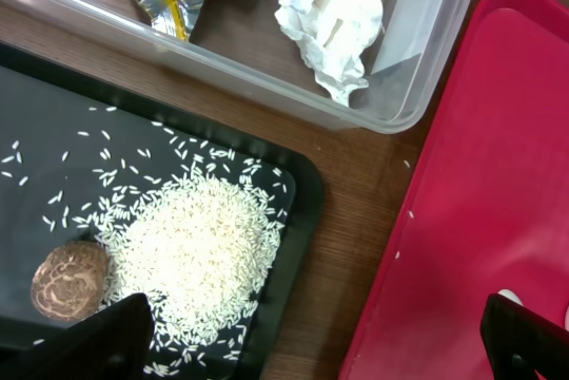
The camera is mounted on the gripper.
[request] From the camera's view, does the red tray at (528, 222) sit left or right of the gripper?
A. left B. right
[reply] B
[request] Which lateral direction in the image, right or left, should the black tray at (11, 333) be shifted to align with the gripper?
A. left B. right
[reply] B
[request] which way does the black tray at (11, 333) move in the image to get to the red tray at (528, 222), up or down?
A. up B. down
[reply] A
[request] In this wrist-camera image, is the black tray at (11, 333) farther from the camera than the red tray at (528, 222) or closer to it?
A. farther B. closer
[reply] B
